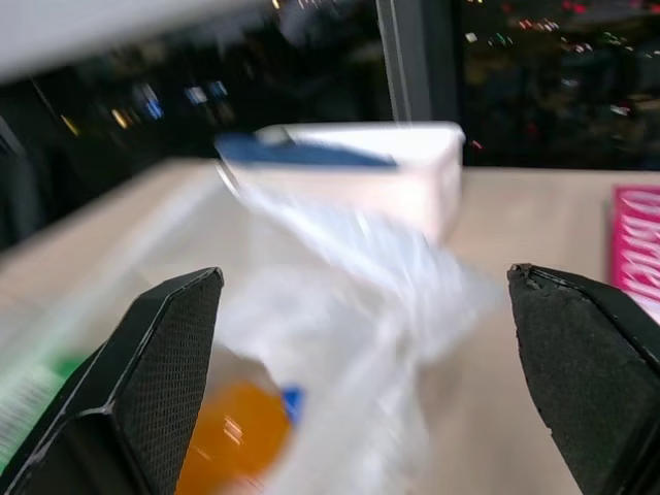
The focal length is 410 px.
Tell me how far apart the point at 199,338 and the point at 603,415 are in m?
0.075

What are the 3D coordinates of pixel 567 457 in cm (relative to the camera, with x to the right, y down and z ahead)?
(4.5, 3.9, 7.4)

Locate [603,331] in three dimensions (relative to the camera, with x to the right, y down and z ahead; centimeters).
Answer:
(4.6, 1.4, 6.6)

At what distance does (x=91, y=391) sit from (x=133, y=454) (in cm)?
1.1

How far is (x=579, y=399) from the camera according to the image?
0.235 ft

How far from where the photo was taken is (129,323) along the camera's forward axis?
0.070 m

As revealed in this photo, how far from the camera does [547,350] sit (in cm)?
8.2

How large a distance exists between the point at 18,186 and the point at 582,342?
105.4 centimetres

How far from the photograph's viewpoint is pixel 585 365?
7.0 centimetres

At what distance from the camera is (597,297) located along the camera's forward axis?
0.073 meters

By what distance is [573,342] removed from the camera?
0.239 ft

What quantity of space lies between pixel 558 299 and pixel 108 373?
0.080 meters

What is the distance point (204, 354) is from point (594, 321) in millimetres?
76

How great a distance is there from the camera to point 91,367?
0.205 ft

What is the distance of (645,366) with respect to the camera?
0.059 meters

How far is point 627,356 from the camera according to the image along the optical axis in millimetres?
61

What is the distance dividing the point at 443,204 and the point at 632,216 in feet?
0.469

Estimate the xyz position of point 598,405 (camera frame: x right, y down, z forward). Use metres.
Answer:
(0.045, 0.026, 0.066)
